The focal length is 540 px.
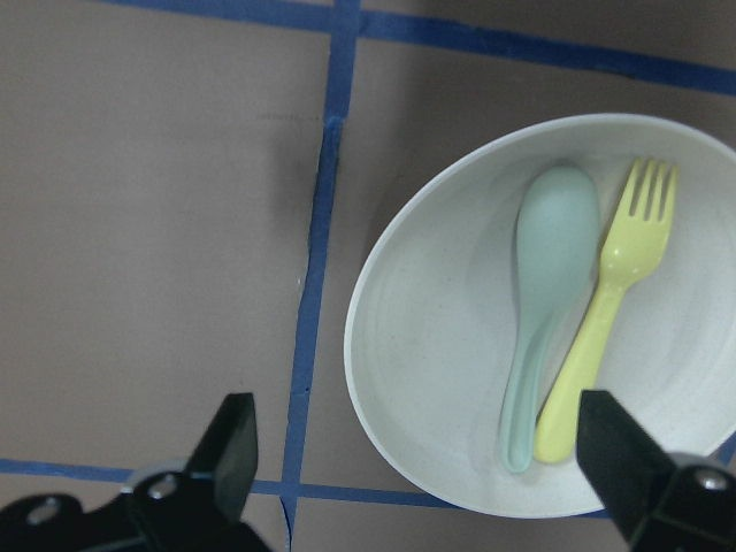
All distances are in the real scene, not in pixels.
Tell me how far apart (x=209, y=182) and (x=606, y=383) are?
0.718ft

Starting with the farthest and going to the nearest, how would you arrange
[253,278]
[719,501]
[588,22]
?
[253,278], [588,22], [719,501]

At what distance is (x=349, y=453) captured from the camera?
0.286 m

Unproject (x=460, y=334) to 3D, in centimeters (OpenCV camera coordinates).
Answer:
(4.0, 2.9, 26.1)

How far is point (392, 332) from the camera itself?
258 mm

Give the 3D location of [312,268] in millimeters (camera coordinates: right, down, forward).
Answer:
(-29, -3, 243)

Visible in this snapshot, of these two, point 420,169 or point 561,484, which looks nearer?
point 420,169

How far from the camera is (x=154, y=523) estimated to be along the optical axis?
0.292 feet

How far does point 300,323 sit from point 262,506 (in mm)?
117

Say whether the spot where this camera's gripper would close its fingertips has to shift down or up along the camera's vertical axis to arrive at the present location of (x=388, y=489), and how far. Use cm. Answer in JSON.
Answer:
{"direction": "down", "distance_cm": 8.1}

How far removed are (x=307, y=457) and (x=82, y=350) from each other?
0.123 m

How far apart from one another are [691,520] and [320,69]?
0.187 m

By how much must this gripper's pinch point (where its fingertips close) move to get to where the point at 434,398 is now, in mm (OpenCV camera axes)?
(18, 25, 117)

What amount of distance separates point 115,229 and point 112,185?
1.9 centimetres

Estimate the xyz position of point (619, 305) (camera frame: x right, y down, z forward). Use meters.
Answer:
(0.111, 0.014, 0.246)

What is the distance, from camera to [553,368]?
0.273 metres

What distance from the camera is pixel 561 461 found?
0.284 m

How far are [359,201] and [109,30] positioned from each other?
115 mm

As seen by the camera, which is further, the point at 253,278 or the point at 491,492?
the point at 491,492

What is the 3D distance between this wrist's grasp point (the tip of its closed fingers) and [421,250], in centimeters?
9.7

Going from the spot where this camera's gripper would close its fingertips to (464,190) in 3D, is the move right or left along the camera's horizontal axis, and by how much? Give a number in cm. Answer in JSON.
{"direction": "right", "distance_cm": 2.6}

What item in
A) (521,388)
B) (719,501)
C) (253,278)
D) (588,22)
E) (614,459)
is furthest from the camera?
(521,388)

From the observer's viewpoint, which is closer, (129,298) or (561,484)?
(129,298)

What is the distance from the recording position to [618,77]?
217mm

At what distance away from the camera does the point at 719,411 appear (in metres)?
0.265

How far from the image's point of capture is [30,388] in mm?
259

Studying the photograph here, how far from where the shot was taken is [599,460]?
0.130 m
